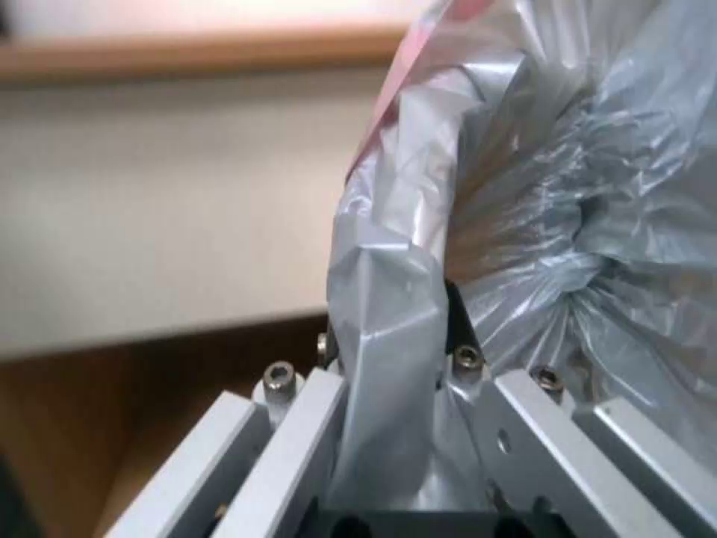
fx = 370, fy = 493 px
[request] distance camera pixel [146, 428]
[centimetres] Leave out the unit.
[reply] 53.8
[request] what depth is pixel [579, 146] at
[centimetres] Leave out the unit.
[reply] 15.5
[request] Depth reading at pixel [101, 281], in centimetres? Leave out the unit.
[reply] 26.2
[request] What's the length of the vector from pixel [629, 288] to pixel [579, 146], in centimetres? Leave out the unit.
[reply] 5.3
